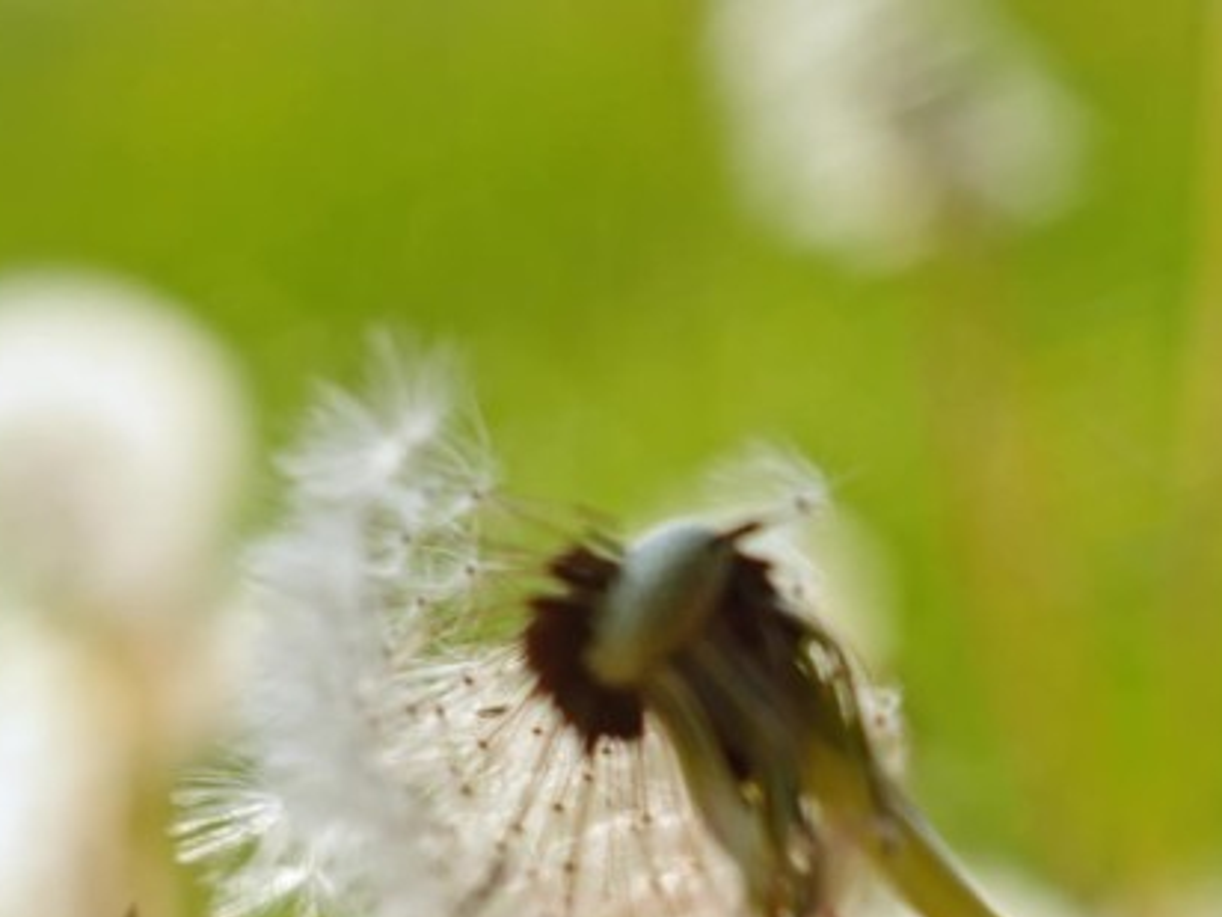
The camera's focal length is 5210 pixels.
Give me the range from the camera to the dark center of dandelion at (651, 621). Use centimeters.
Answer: 32.1 cm
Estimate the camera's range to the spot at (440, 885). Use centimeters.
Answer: 32.0 cm
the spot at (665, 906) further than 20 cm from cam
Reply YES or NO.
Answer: YES
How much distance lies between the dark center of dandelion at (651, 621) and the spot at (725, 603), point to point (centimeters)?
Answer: 0.6 cm
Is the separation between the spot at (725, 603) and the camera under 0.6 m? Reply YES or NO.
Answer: YES
